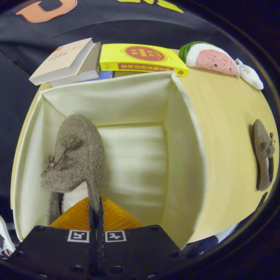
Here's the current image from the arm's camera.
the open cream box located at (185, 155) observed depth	139 millimetres
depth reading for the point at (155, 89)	148 millimetres
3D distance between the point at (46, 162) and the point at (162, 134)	220 millimetres
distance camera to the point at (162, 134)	263 millimetres
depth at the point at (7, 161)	399 millimetres
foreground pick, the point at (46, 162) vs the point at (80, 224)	the point at (80, 224)
